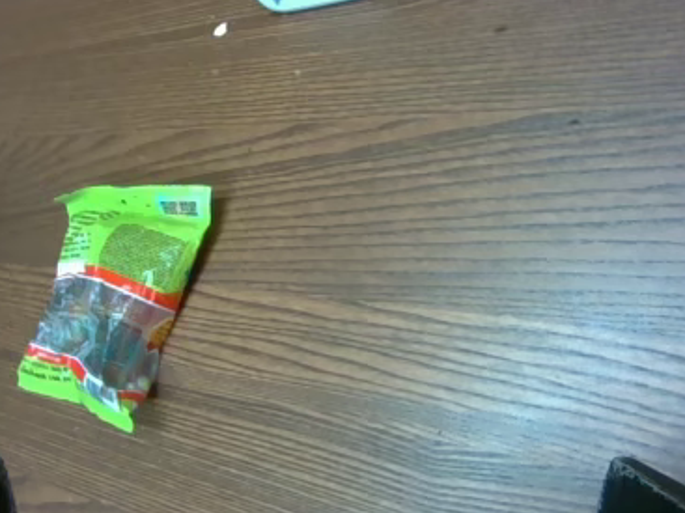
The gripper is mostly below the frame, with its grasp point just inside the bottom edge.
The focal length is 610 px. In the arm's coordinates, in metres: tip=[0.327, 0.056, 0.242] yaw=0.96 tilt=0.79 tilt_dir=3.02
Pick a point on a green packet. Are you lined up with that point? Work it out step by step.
Green packet: at (135, 224)
Going straight down, the gripper lands at: (512, 444)
Gap right in the image ≈ -0.245 m
Gap up in the image ≈ 0.147 m
Image right, in the arm's axes = (cos(yaw), sin(yaw)) = (cos(0.96), sin(0.96)) = (0.574, 0.819)
Image up, in the arm's axes = (-sin(yaw), cos(yaw)) = (-0.819, 0.574)
Move = gap right × image right + gap up × image up = -0.245 × (0.574, 0.819) + 0.147 × (-0.819, 0.574) = (-0.261, -0.116) m
Goal = tip + move = (0.327, 0.056) + (-0.261, -0.116) = (0.066, -0.060) m
Length of the move = √((-0.261)² + (-0.116)²) = 0.286 m
Lined up (within 0.02 m)? 0.286 ≥ 0.02, so no
